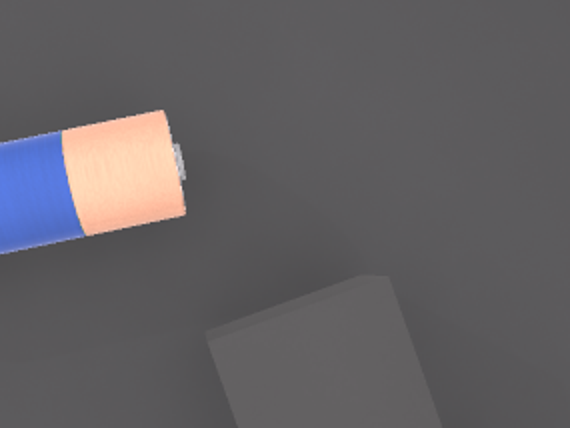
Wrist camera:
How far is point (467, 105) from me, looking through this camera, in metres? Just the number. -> 0.169
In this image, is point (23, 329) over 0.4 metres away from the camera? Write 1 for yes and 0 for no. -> 0
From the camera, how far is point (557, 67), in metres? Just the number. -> 0.173
